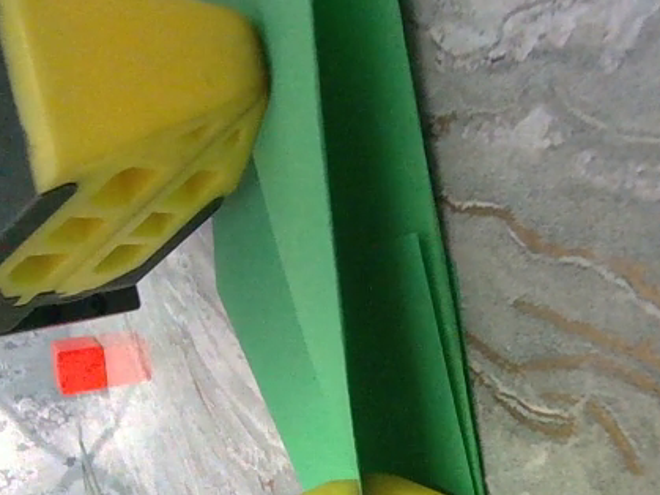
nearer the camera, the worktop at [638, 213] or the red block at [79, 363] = worktop
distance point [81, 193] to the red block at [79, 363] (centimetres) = 36.2
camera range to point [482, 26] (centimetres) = 7.6
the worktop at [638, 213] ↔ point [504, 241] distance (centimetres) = 1.9
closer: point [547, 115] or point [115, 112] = point [547, 115]
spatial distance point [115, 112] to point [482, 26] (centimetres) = 5.5
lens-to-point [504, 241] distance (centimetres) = 7.5
